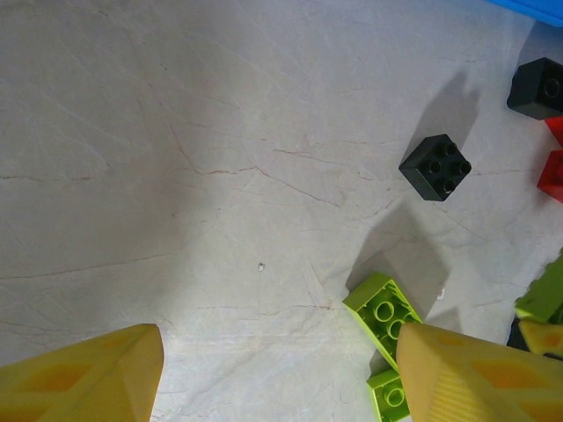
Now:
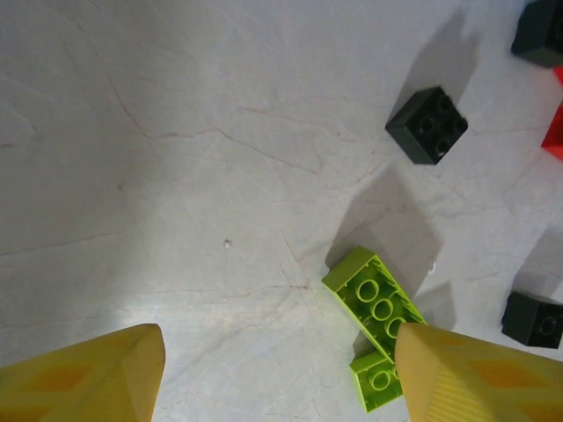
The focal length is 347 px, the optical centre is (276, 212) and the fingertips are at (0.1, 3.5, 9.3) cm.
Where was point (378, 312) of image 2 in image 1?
[393, 331]
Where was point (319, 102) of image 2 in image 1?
[343, 146]
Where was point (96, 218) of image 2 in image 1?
[151, 241]
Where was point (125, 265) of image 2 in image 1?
[173, 283]
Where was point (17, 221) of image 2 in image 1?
[87, 242]
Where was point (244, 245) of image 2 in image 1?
[275, 268]
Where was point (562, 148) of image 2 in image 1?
[555, 188]
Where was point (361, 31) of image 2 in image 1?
[378, 87]
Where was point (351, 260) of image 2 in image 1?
[369, 284]
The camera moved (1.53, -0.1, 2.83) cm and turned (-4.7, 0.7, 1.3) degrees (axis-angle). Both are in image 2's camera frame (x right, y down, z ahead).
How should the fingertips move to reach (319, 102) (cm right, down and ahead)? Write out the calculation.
In image 1: (343, 146)
Lens distortion: small
With the camera's turn undone = (343, 146) rotated by (4.7, -0.7, -1.3) degrees = (338, 115)
Shift in x = 338 − 319 = 19 px
Pixels from centre = 338 − 276 = 62 px
Depth = (focal length × move right − pixels from centre × move ahead) / shift = (347 × 1.53 − 62 × 2.83) / 19 = (530.91 − 175.46) / 19 = 355.45 / 19 = 18.7 cm
Right of the camera = (x − centre x) × depth / focal length = (319 − 276) × 18.7 / 347 = 2.3 cm
Down from the camera = (y − centre y) × depth / focal length = (102 − 212) × 18.7 / 347 = -5.9 cm
From the fingertips = (right, down, depth) − fingertips = (2.3, -5.9, 18.7) − (0.1, 3.5, 9.3) = (2.2, -9.4, 9.4) cm
Is that point where the fingertips would close? no
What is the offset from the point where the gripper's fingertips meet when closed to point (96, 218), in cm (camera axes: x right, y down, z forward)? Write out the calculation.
In image 1: (151, 241)
Lens distortion: small
With the camera's turn undone = (151, 241) rotated by (4.7, -0.7, -1.3) degrees = (147, 215)
Shift in x = 147 − 96 = 51 px
Pixels from centre = 147 − 276 = -129 px
Depth = (focal length × move right − pixels from centre × move ahead) / shift = (347 × 1.53 − (-129) × 2.83) / 51 = (530.91 − (-365.07)) / 51 = 895.98 / 51 = 17.6 cm
Right of the camera = (x − centre x) × depth / focal length = (96 − 276) × 17.6 / 347 = -9.1 cm
Down from the camera = (y − centre y) × depth / focal length = (218 − 212) × 17.6 / 347 = 0.3 cm
From the fingertips = (right, down, depth) − fingertips = (-9.1, 0.3, 17.6) − (0.1, 3.5, 9.3) = (-9.2, -3.2, 8.3) cm
Is that point where the fingertips would close? no
